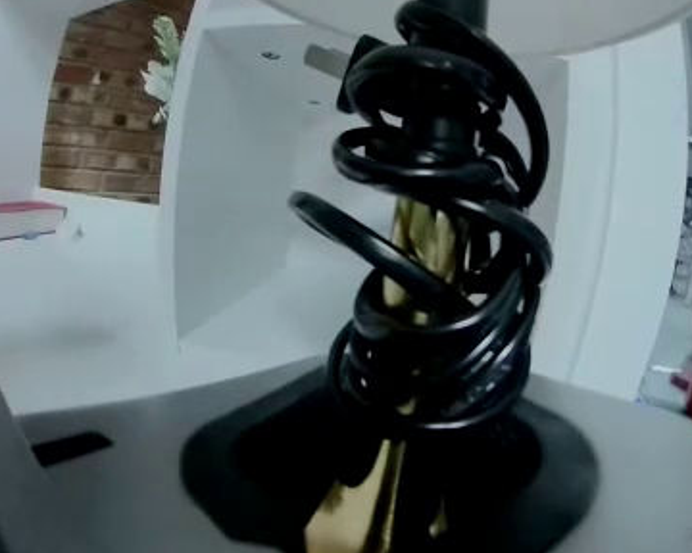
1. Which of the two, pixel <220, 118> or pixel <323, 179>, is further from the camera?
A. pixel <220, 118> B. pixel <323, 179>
B.
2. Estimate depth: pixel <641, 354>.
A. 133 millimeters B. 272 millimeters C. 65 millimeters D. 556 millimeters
B.
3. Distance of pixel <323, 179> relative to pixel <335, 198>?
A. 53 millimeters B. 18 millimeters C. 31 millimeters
C.
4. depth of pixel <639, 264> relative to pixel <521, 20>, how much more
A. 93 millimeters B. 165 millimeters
B.
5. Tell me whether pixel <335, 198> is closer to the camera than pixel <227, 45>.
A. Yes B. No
B.
